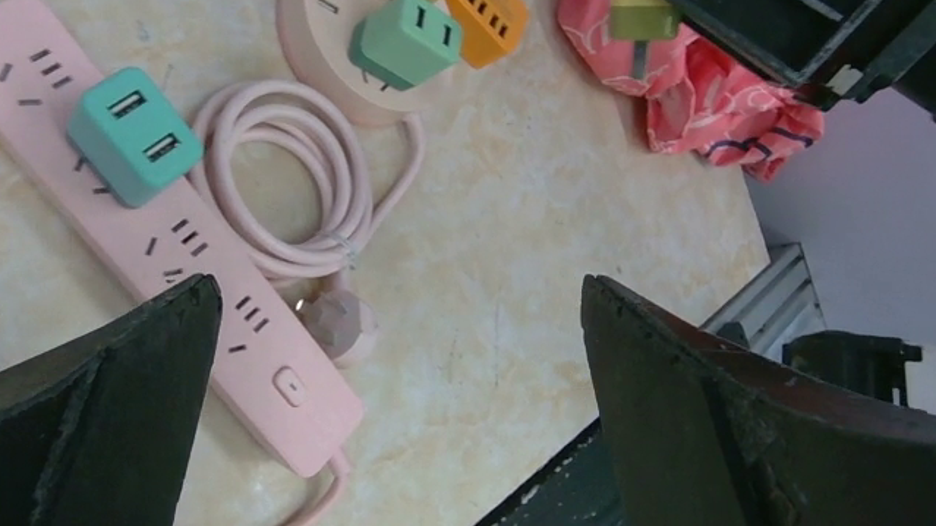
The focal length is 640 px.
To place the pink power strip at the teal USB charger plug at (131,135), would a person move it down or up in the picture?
down

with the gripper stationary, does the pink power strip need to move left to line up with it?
no

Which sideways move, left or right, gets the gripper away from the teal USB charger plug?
right

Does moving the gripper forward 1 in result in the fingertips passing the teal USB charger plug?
no

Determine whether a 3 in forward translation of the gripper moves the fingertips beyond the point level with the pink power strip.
no

